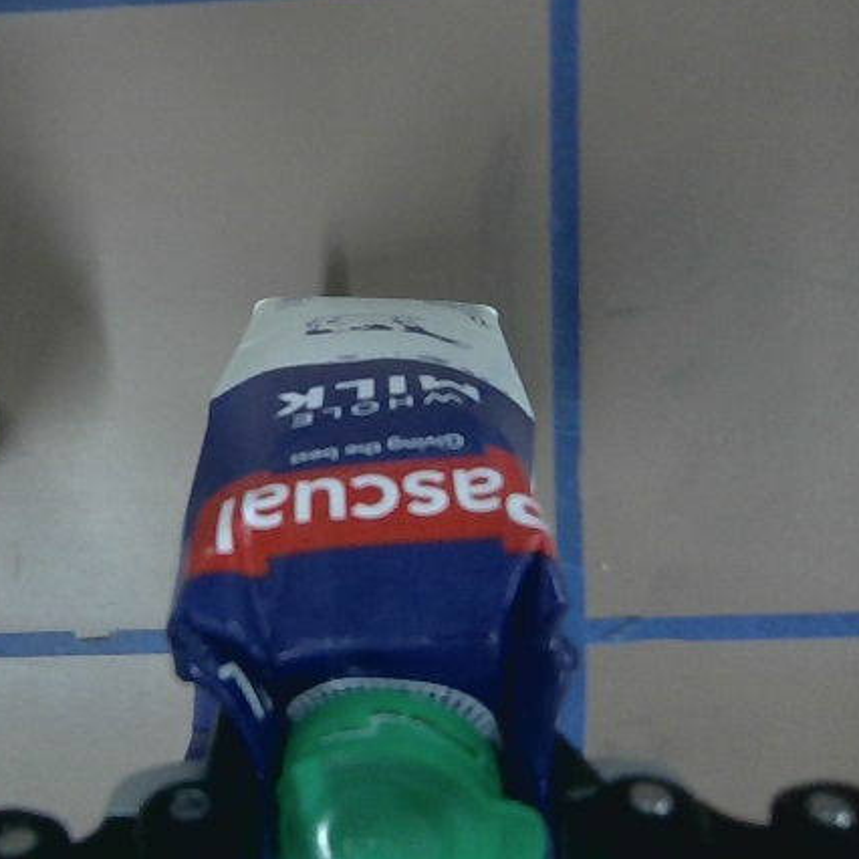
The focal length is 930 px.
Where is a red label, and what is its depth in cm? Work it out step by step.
Position in the image: (454, 499)
Edge pixels: (197, 524), (535, 501)
Size in the image = √((535 - 197)² + (524 - 501)²) = 339 px
Real size ≈ 5.6 cm
Distance from the camera = focal length × real size / size in the image = 930 × 5.6 / 339 = 15.4 cm
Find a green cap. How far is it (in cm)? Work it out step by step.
Position in the image: (388, 781)
Edge pixels: (283, 776), (499, 776)
Size in the image = 499 - 283 = 216 px
Real size ≈ 2.8 cm
Distance from the camera = focal length × real size / size in the image = 930 × 2.8 / 216 = 12.1 cm
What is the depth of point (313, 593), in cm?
13.9
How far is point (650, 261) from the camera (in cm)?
32.9
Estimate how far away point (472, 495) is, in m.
0.151
